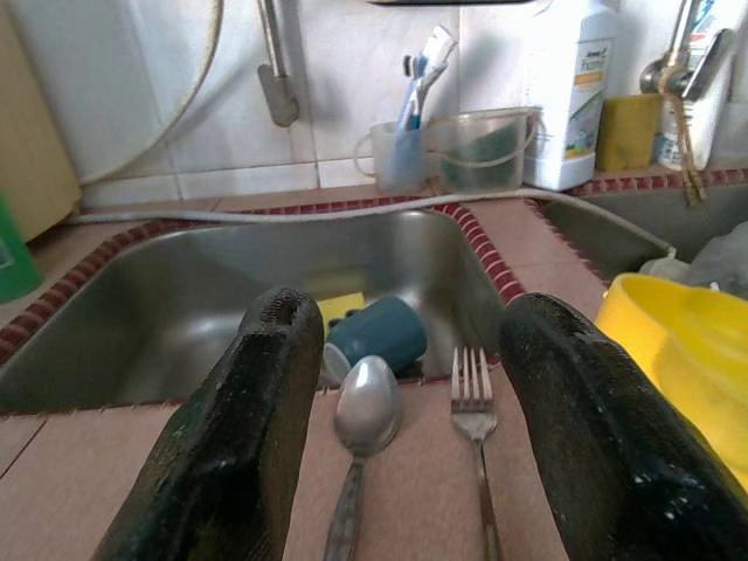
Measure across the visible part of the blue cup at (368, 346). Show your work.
True size ≈ 11.6 cm
Opposite edges: (326, 369), (419, 319)
Size in pixels = √((419 − 326)² + (369 − 319)²) = 106 px
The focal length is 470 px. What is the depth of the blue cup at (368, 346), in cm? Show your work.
Distance from the camera = focal length × true size ÷ size in pixels = 470 × 11.6 ÷ 106 = 51.4 cm
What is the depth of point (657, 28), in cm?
57.7
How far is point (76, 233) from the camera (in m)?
0.560
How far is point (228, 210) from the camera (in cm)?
59.2
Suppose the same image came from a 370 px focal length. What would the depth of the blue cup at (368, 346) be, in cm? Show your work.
Distance from the camera = focal length × true size ÷ size in pixels = 370 × 11.6 ÷ 106 = 40.5 cm
